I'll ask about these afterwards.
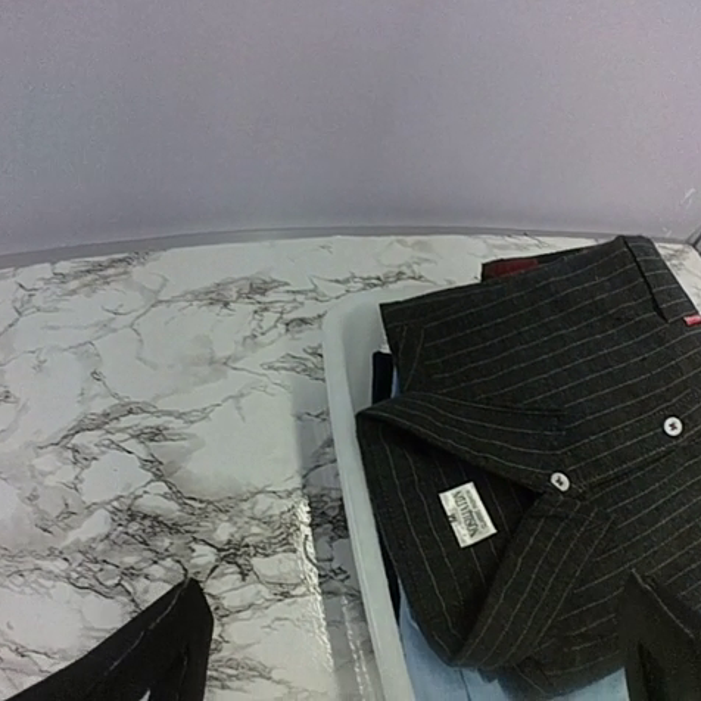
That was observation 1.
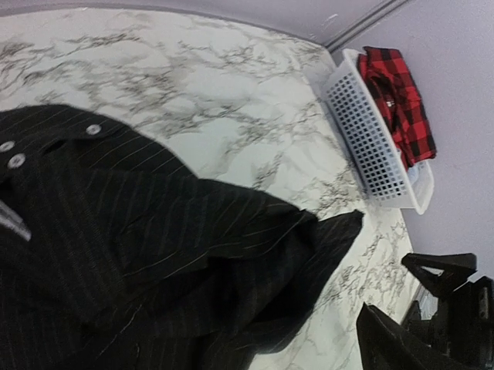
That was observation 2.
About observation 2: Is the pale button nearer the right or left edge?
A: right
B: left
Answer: B
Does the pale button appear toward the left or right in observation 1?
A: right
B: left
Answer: A
